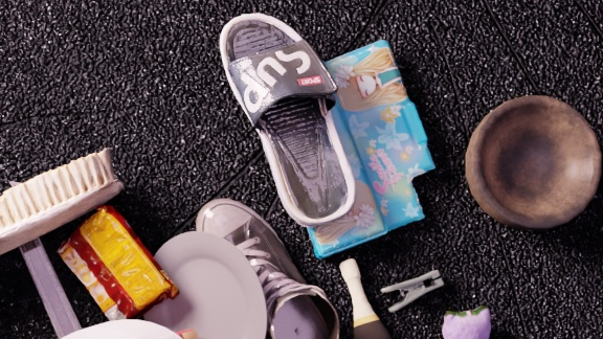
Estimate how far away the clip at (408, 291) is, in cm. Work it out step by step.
Edges: (388, 308), (444, 283)
Real size parallel to the image plane ≈ 7.5 cm
Apparent size = √((444 - 388)² + (308 - 283)²) = 61 px
Focal length ≈ 960 px
Depth = focal length × real size / apparent size = 960 × 7.5 / 61 = 118.0 cm
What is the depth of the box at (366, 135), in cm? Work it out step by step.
Edges: (382, 39), (363, 243)
Real size parallel to the image plane ≈ 24.8 cm
Apparent size = √((382 - 363)² + (243 - 39)²) = 205 px
Depth = focal length × real size / apparent size = 960 × 24.8 / 205 = 116.1 cm
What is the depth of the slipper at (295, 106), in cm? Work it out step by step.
Edges: (246, 13), (339, 218)
Real size parallel to the image plane ≈ 26.0 cm
Apparent size = √((339 - 246)² + (218 - 13)²) = 225 px
Depth = focal length × real size / apparent size = 960 × 26.0 / 225 = 110.9 cm
